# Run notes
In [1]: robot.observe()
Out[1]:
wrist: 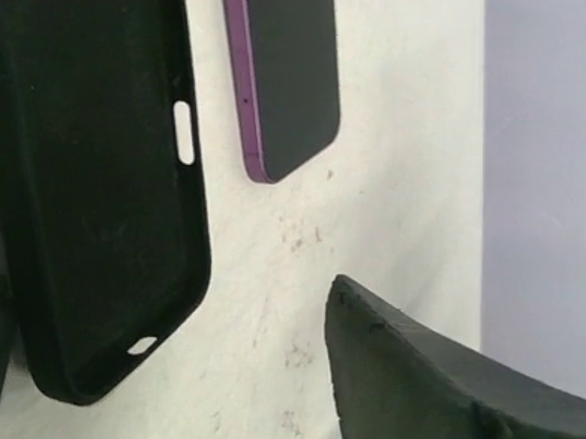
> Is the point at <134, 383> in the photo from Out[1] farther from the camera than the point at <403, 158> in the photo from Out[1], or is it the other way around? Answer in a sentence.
I think the point at <403, 158> in the photo from Out[1].
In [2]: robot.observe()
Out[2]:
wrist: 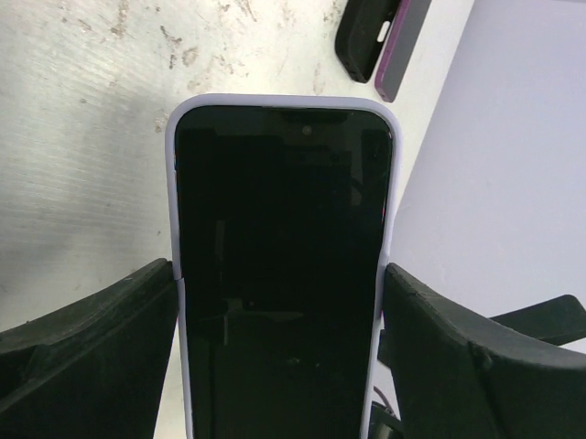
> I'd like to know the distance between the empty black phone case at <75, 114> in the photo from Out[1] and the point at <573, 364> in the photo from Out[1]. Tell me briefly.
Roughly 24.9 in.
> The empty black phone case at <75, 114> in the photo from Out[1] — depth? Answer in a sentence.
The depth is 6.1 in.
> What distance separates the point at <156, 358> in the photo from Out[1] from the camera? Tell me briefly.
Close to 7.9 in.
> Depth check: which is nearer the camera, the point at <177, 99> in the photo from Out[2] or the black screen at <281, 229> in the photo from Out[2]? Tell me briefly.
The black screen at <281, 229> in the photo from Out[2].
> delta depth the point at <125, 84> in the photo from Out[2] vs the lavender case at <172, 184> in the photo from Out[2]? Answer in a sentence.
It's 1.2 in farther away.
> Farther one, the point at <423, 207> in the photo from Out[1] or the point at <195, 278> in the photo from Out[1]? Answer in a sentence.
The point at <423, 207> in the photo from Out[1] is further.
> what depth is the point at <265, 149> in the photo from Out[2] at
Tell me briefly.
About 4.8 in from the camera.
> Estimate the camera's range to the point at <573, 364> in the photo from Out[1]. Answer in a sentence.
I'd say 26.6 in.
